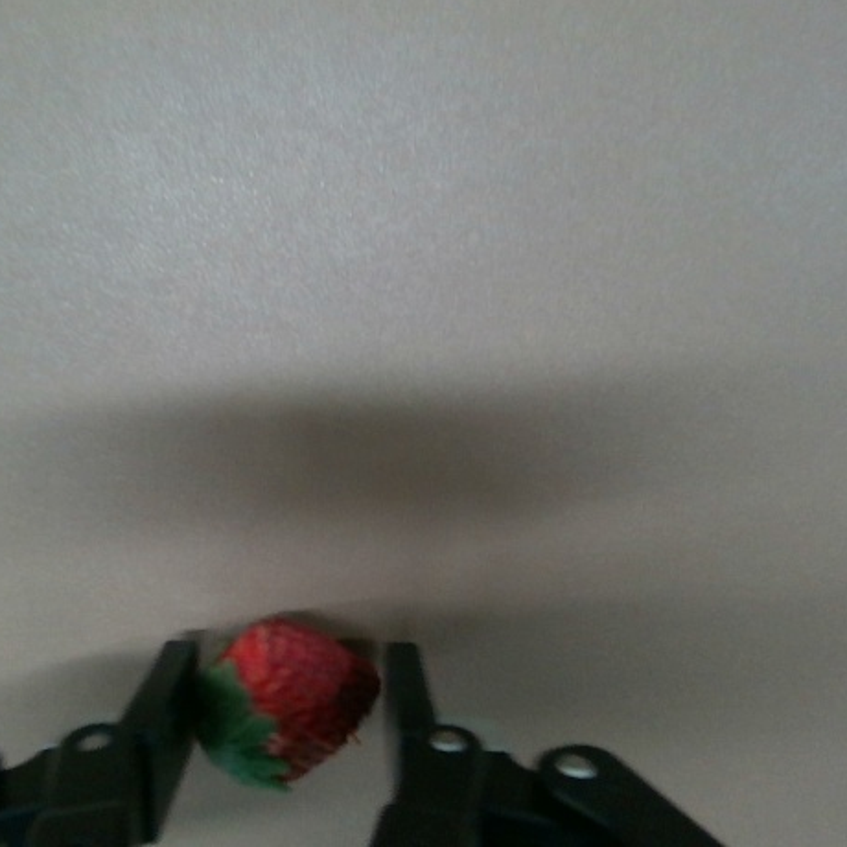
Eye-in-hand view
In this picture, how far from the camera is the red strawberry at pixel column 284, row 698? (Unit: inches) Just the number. 5.5
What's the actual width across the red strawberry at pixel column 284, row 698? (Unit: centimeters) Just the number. 3.3
